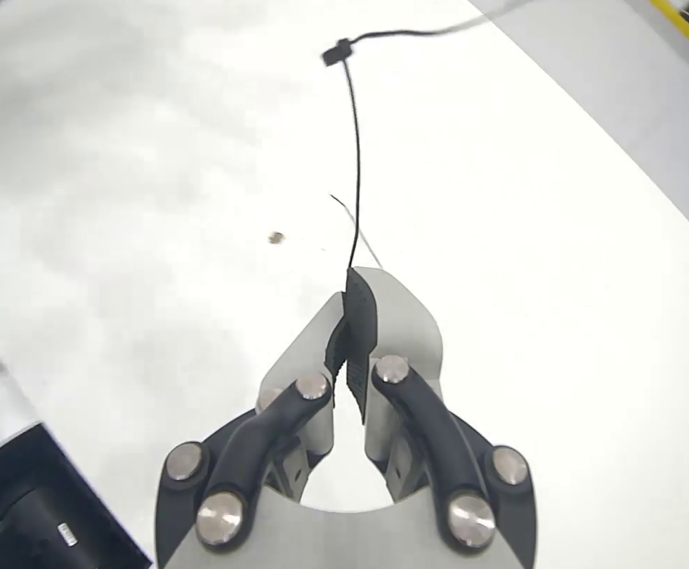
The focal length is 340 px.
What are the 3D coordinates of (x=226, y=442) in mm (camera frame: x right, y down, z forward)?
(-26, 34, 77)

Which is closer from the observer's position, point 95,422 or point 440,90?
point 95,422

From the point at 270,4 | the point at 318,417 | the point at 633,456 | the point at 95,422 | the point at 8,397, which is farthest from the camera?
the point at 8,397

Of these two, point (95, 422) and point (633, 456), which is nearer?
point (95, 422)

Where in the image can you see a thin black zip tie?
(359, 171)

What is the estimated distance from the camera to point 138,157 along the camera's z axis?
12.25 inches

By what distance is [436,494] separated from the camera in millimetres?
63

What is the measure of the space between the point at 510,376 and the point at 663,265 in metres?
0.22

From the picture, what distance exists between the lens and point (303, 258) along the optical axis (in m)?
0.31

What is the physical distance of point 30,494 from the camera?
20.50 inches

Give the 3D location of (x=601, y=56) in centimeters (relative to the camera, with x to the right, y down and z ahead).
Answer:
(91.8, -81.3, 108.8)

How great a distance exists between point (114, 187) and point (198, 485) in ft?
1.06

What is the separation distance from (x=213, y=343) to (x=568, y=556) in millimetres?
352

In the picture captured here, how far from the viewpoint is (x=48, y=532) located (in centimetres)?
51.1

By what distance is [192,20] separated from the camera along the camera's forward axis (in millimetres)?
340

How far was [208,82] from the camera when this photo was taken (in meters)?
0.33

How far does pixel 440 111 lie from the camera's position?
13.70 inches

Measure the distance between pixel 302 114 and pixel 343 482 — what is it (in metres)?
0.34
